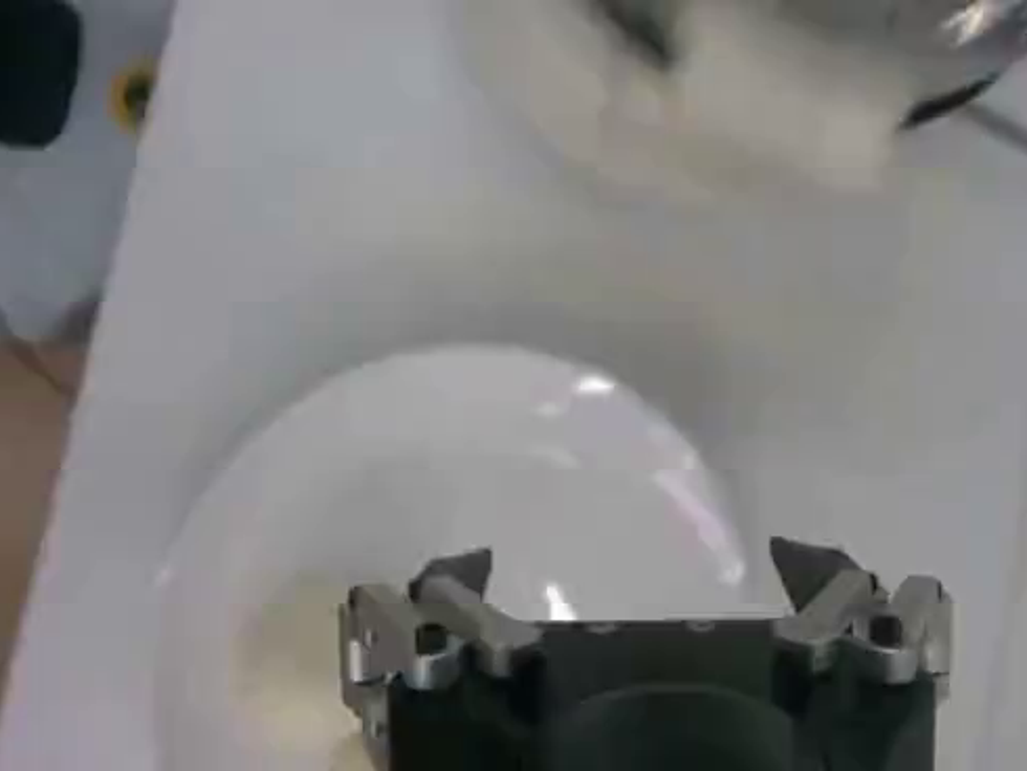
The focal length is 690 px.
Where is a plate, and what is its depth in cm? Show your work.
Position in the image: (451, 482)
Edge pixels: (159, 635), (690, 446)
Size in the image = sqrt((690 - 159)^2 + (635 - 446)^2) = 564 px
Real size: about 28.2 cm
Distance from the camera = focal length * real size / size in the image = 690 * 28.2 / 564 = 34.5 cm
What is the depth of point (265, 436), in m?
0.327
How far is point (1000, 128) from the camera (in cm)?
48.5
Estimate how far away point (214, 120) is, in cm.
34.4
